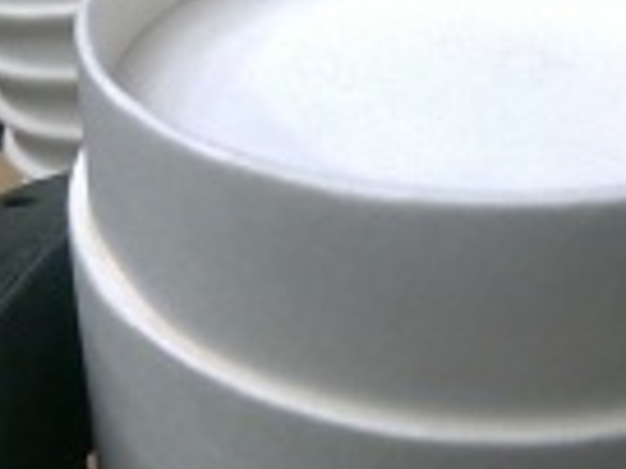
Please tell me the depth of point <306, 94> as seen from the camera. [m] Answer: Approximately 0.076 meters.
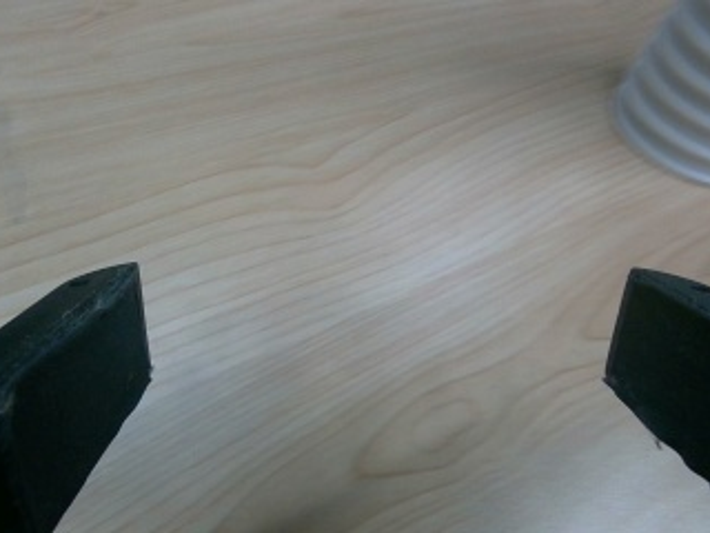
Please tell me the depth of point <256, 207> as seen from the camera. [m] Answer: Approximately 0.197 meters.
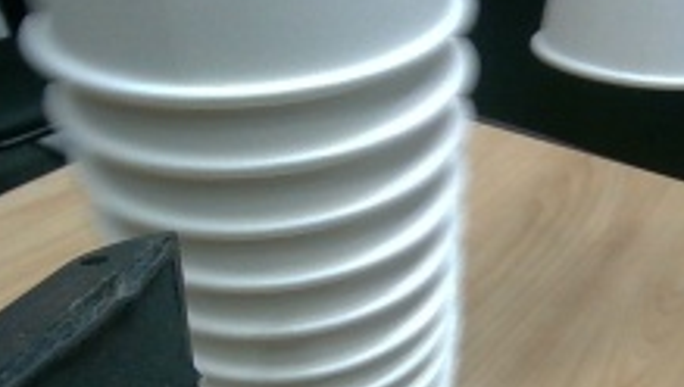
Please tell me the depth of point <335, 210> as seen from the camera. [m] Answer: Approximately 0.137 meters.
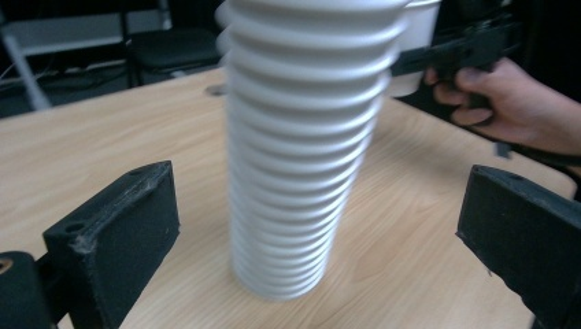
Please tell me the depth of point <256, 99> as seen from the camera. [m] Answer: Approximately 0.143 meters.
